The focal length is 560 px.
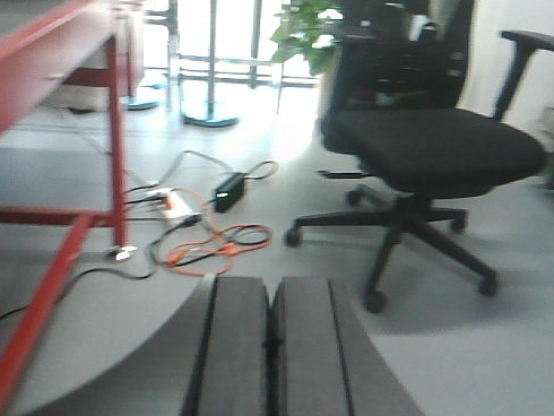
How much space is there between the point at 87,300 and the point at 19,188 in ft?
2.26

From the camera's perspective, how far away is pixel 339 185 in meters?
2.18

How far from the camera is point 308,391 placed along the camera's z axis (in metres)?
0.08

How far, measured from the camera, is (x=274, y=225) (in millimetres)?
1859

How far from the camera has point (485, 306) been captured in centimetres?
159.0

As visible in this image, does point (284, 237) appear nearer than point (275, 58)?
Yes

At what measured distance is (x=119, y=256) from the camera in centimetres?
157.7

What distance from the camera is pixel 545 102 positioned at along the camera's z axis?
2180mm

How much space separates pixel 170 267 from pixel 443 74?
1.01 m

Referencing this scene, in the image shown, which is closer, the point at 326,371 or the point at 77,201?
the point at 326,371

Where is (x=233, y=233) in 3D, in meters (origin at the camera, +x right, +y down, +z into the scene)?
(-0.139, 0.081, 1.786)

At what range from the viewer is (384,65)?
5.465ft

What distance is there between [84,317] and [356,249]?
2.779ft

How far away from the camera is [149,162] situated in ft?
7.23

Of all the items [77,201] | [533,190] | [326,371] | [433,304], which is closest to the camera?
[326,371]

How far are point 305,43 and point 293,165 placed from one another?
0.60 m

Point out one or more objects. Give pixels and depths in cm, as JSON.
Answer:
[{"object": "bare floor", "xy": [544, 401], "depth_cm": 129.3}]

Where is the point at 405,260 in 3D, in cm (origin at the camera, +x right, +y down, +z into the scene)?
(39.8, 16.3, 175.5)
